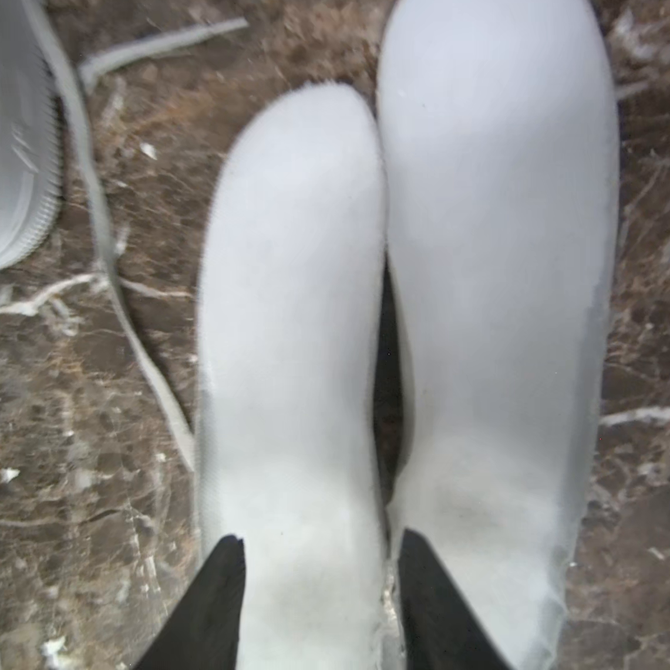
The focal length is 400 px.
Q1. to point at the wider white insole at column 495, row 239 how must the gripper move in left right and up down
Answer in millimetres. Just the number. Count right and up as positive.
A1. 60, 53

Q2. to point at the slim white foam insole at column 293, row 283 how must the gripper move in left right and up down
Answer in millimetres. Just the number. Positive means right and up.
A2. -10, 31

Q3. tcp to the wider white insole at column 495, row 239 along the approach axis, how far
Answer in millimetres. Just the number.
A3. 70

Q4. Depth estimate for the slim white foam insole at column 293, row 283, please. Answer in millimetres. Just the number.
A4. 161

